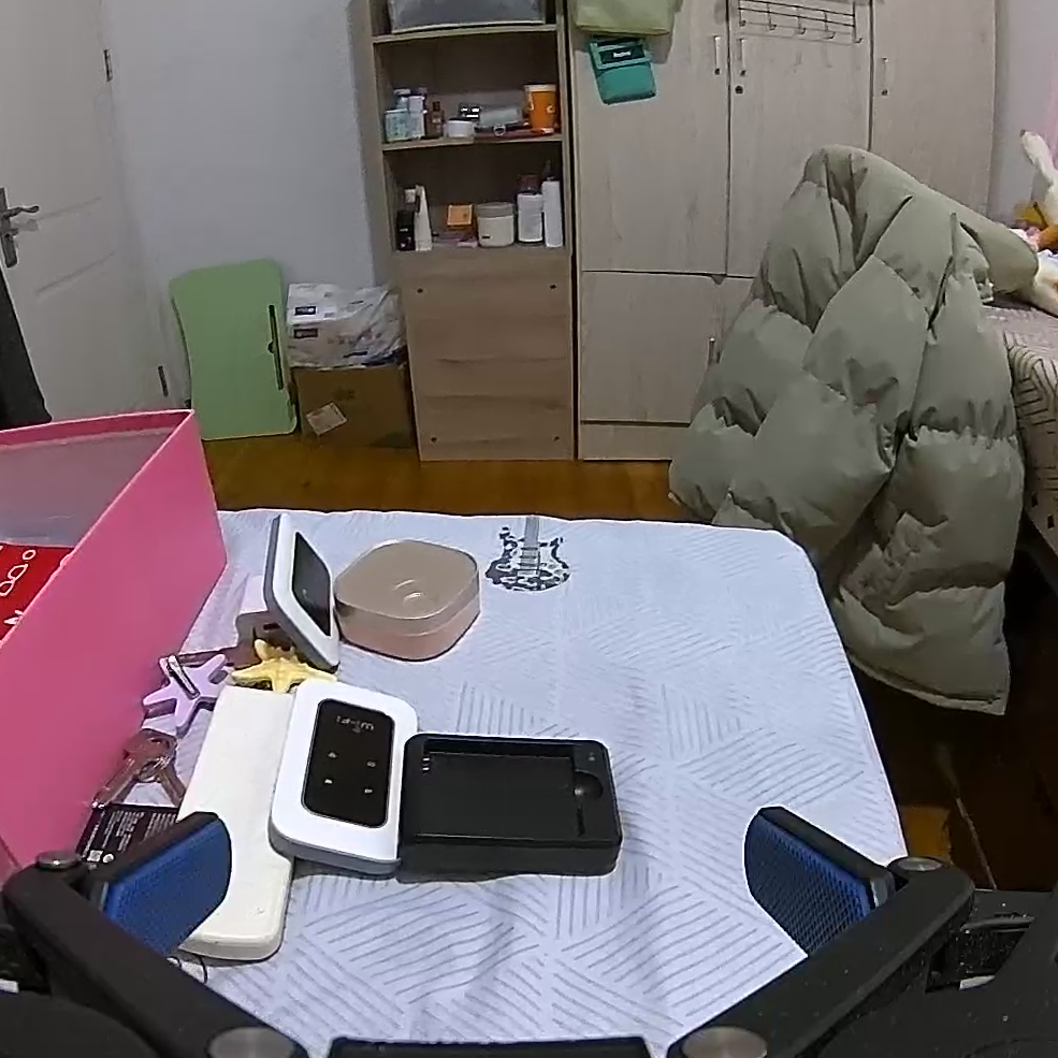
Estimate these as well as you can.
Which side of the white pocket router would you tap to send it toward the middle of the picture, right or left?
Left.
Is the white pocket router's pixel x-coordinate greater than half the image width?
No.
